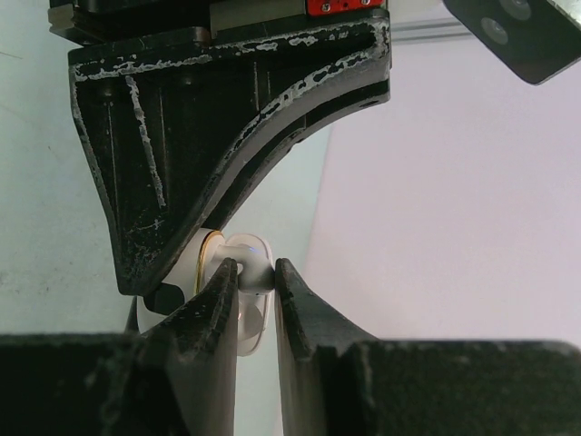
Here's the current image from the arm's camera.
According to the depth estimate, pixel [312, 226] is 81.9 centimeters from the camera.
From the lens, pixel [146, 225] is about 13.5 centimeters away.
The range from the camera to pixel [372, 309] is 73.8 centimeters.
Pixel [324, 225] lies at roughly 81.6 centimeters from the camera.
